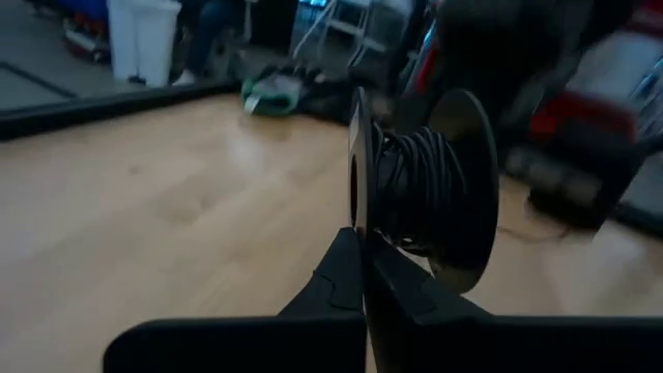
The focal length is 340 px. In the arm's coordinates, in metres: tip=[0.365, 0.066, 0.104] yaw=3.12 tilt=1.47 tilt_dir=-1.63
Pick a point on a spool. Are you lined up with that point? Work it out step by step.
Spool: at (420, 192)
Going straight down, the gripper lands at: (364, 247)
Offset right in the image ≈ 0.016 m
Offset up in the image ≈ 0.015 m
Image right, in the arm's axes = (cos(yaw), sin(yaw)) = (cos(3.12), sin(3.12)) = (-1.000, 0.022)
Image up, in the arm's axes = (-sin(yaw), cos(yaw)) = (-0.022, -1.000)
Move = offset right × image right + offset up × image up = 0.016 × (-1.000, 0.022) + 0.015 × (-0.022, -1.000) = (-0.016, -0.015) m
Goal = tip + move = (0.365, 0.066) + (-0.016, -0.015) = (0.349, 0.051) m
Length of the move = √((-0.016)² + (-0.015)²) = 0.022 m
Lined up (within 0.02 m)? 0.022 ≥ 0.02, so no
